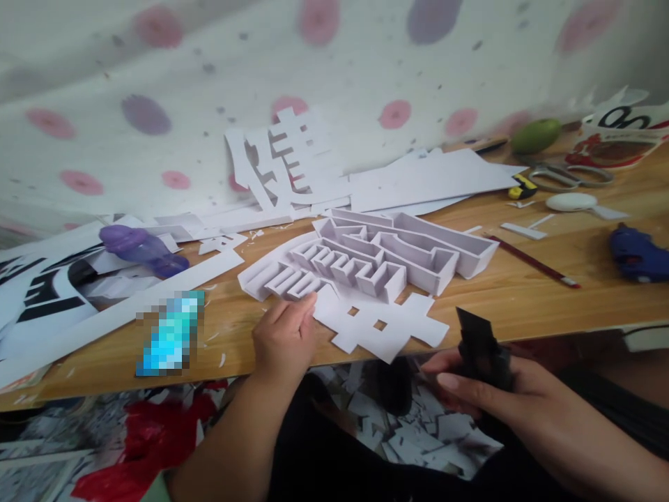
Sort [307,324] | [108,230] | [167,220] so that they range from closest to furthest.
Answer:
[307,324] → [108,230] → [167,220]

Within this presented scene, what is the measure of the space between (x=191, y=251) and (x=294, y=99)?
21.16 inches

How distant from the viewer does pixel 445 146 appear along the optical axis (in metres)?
0.608

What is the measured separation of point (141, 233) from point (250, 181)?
0.292m

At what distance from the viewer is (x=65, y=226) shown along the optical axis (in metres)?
0.620

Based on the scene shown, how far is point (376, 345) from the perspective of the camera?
266mm

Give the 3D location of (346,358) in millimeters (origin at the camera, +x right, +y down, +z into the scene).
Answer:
(12, 169, 263)

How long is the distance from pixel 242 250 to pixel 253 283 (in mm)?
192

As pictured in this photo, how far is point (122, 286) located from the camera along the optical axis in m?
0.431

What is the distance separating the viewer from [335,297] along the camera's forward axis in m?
0.329

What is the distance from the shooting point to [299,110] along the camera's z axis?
1.549 feet

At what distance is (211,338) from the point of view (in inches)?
12.69

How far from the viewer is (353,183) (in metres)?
0.565

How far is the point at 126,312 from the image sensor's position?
15.62 inches

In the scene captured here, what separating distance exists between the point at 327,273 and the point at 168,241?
1.600 feet

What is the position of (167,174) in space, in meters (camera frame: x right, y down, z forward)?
(-0.453, -0.277, 0.547)

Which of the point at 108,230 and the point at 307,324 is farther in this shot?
the point at 108,230

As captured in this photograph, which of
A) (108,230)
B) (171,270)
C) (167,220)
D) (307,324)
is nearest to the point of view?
(307,324)

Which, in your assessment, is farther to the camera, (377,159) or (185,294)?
(377,159)

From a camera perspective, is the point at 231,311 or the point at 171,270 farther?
the point at 171,270

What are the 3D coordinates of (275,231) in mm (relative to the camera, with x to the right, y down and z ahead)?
(-147, -63, 524)

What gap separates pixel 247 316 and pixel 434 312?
27.7 cm

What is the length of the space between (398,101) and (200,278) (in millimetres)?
682
